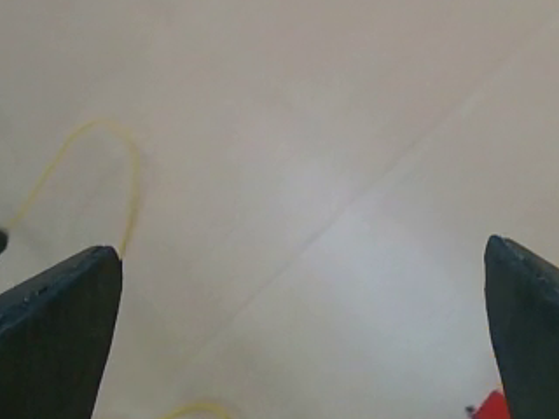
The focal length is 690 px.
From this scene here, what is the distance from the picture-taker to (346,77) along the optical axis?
41.1 centimetres

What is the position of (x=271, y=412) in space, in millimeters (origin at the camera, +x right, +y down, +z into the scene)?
(-3, 100, 350)

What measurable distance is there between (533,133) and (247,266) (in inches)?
6.69

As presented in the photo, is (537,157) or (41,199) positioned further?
(41,199)

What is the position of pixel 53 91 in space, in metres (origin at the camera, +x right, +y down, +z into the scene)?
(-0.164, -0.086, 0.507)

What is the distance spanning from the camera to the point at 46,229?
1.495ft

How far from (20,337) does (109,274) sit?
40 mm

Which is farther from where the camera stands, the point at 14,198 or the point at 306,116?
the point at 14,198

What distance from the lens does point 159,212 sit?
0.425 metres

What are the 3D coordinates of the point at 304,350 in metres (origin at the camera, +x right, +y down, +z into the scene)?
(0.013, 0.071, 0.355)

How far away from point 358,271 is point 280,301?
0.148 ft

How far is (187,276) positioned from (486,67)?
0.206 meters

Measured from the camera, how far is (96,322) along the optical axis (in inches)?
5.34

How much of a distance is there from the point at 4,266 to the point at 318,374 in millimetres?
229

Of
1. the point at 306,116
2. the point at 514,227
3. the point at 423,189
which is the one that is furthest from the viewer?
the point at 306,116

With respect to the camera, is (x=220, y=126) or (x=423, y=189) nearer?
(x=423, y=189)

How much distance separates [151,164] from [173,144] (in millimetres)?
19

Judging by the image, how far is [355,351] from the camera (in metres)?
0.345

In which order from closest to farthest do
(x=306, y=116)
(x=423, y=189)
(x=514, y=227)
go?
(x=514, y=227) → (x=423, y=189) → (x=306, y=116)

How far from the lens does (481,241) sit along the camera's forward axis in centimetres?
34.1

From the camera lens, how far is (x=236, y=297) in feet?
1.254

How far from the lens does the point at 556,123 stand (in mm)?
348

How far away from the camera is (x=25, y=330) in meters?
0.105
